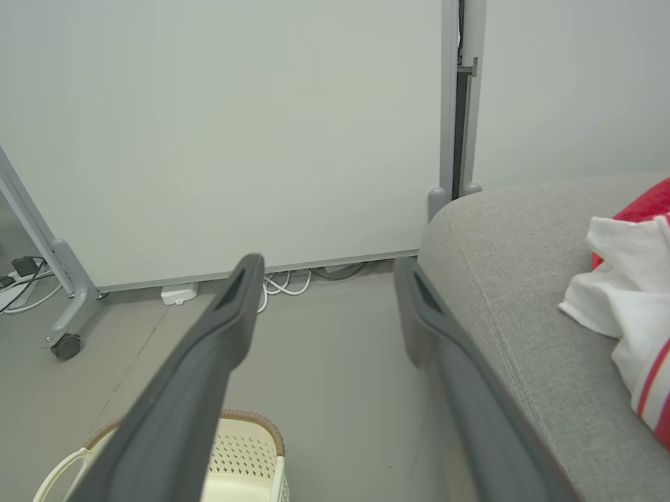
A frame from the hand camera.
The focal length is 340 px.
Please estimate how far the spot at pixel (242, 189) lies from the cushion at (515, 279).
[1] 304.3cm [2] 104.7cm [3] 178.5cm [4] 61.4cm
4
I want to know how far the spot at pixel (242, 189) is from the camera.
[1] 112.7cm [2] 36.7cm [3] 77.5cm [4] 53.4cm
3
Less than 57cm between the lens and the cushion at (515, 279)?
[1] No [2] Yes
2
From this vantage point, how far off is the spot at pixel (39, 120)?
[1] 244.3cm [2] 36.1cm [3] 129.2cm [4] 68.3cm
4
Quick one: depth of the spot at pixel (499, 136)?
[1] 157.3cm [2] 106.0cm [3] 71.4cm
3
How much distance lies between the spot at pixel (456, 207) and the spot at pixel (499, 136), point to point?
[1] 32.8cm [2] 16.9cm
1
Pick the farther one: the spot at pixel (88, 318) or the spot at pixel (194, 367).
[1] the spot at pixel (88, 318) [2] the spot at pixel (194, 367)
1
